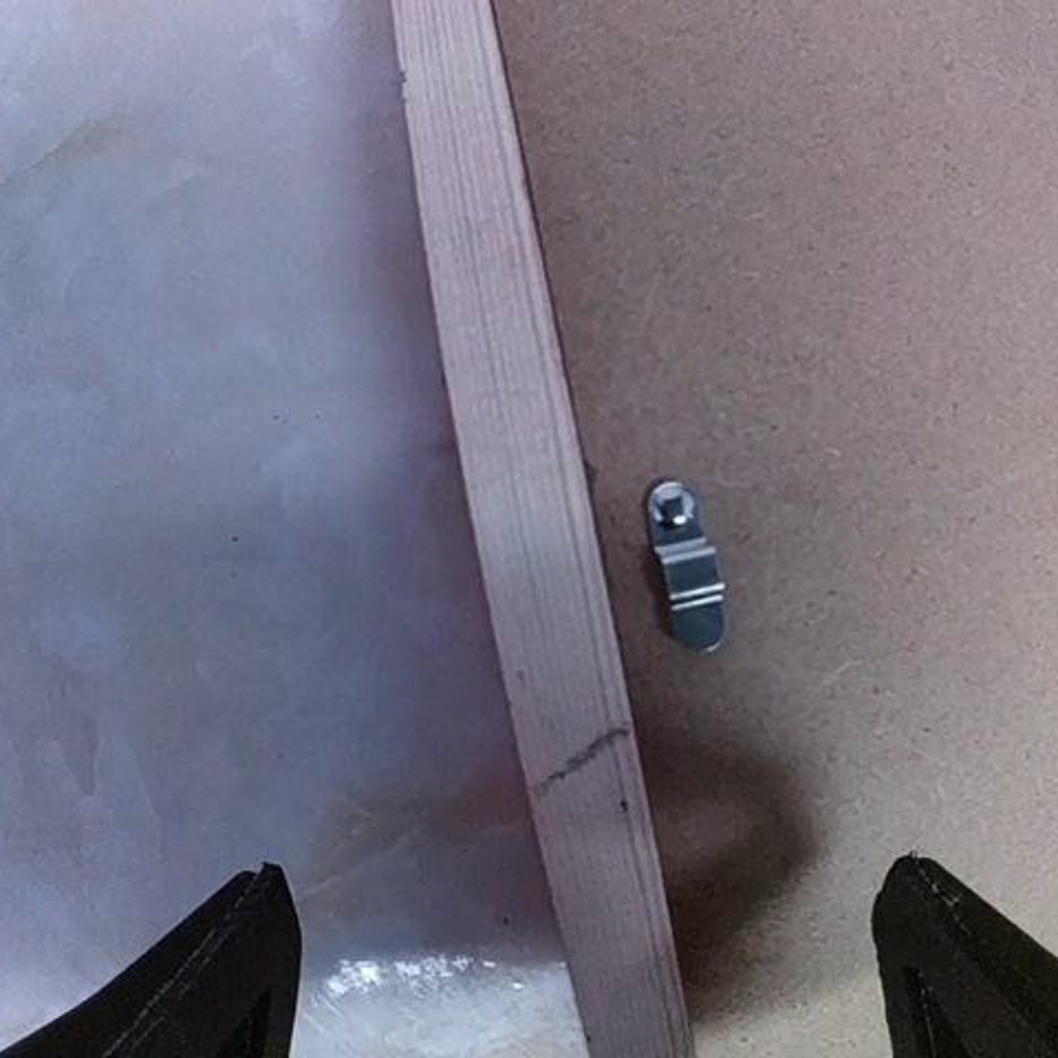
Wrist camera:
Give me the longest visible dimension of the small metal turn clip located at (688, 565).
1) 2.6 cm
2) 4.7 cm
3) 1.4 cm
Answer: 1) 2.6 cm
